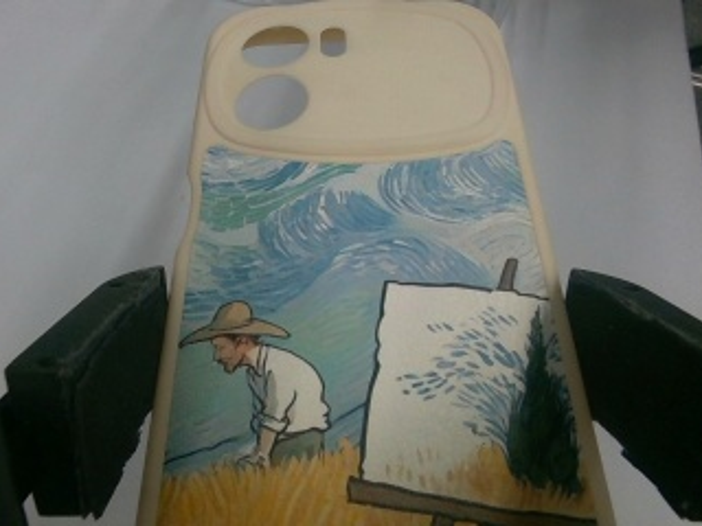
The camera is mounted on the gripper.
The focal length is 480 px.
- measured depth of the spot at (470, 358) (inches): 3
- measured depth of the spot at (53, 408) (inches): 2
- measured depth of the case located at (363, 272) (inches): 3
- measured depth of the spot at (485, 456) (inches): 3
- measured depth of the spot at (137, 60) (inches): 10
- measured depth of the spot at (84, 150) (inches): 9
